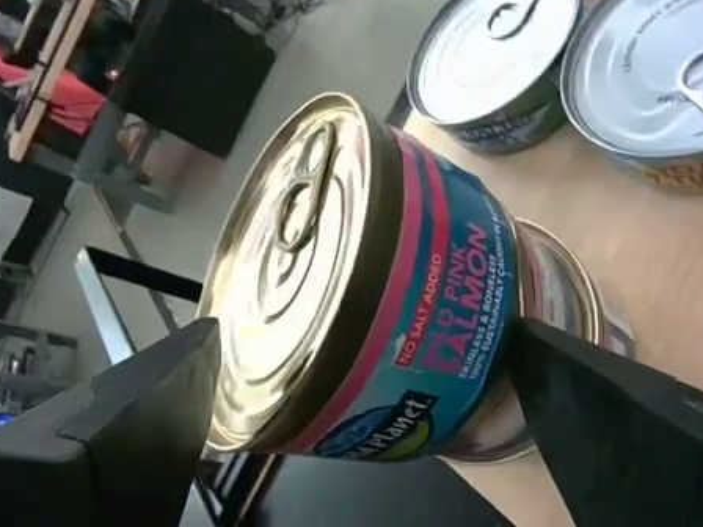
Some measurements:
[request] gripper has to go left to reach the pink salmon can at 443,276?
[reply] nope
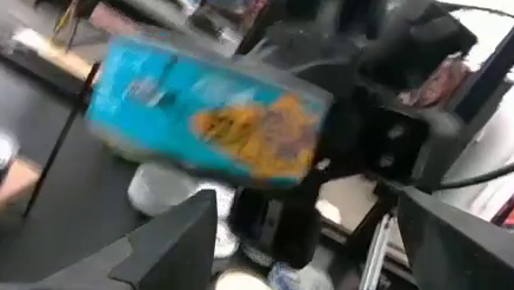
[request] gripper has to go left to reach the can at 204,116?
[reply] yep
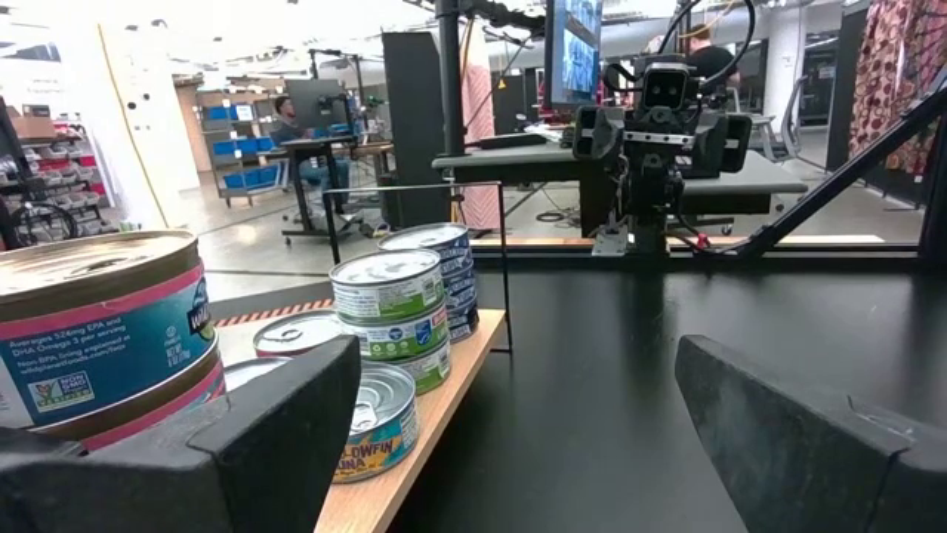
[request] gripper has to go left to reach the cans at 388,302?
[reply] yep
